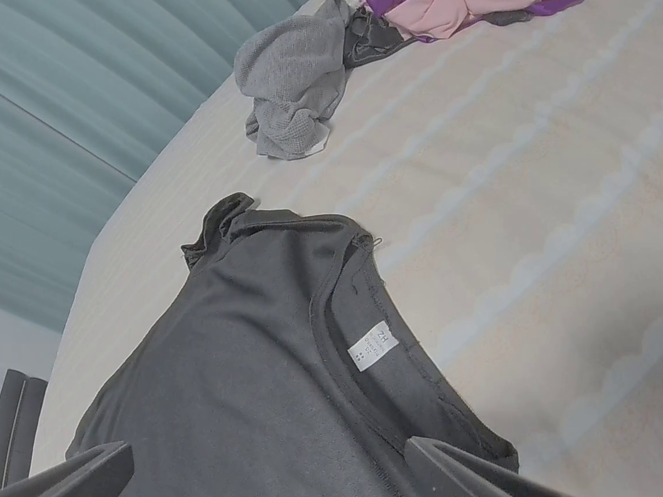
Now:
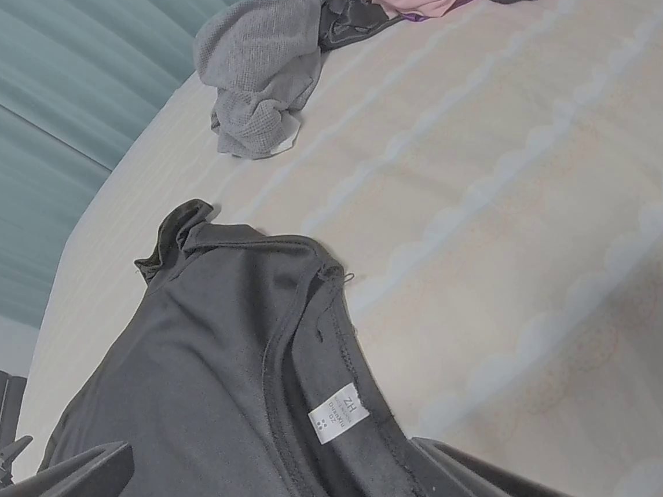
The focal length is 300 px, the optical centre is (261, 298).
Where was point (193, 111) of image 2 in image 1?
[224, 120]
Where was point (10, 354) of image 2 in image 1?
[28, 355]
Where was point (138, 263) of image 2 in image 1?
[184, 248]
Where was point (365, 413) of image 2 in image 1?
[395, 342]
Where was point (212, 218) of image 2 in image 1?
[254, 208]
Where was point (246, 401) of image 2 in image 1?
[293, 346]
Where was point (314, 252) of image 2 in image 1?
[348, 226]
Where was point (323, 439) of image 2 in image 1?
[361, 367]
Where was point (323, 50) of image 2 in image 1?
[347, 67]
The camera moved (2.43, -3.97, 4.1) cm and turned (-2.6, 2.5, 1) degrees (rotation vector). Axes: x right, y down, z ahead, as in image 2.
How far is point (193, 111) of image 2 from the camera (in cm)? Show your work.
Match in image 1: (224, 120)
Lens distortion: too large to triangulate
Depth: about 60.7 cm
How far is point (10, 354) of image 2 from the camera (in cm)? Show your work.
Match in image 1: (28, 355)
Lens distortion: too large to triangulate
Depth: about 193.0 cm
